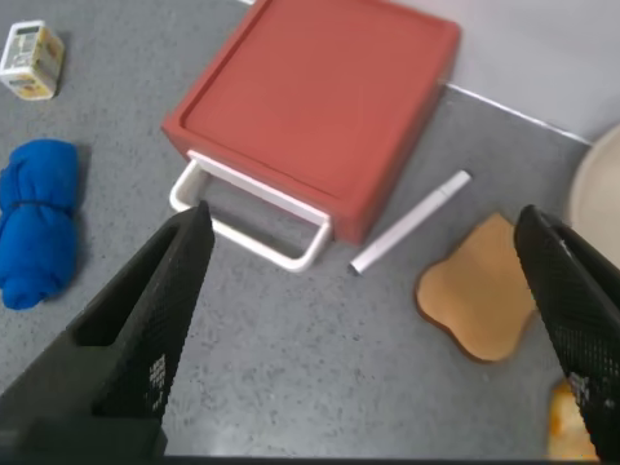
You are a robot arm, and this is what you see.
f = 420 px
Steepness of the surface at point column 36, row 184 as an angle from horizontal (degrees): 25
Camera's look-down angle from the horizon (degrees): 69
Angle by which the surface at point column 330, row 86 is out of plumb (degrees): 90
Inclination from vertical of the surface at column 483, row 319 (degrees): 89
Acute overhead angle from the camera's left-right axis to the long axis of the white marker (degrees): 39
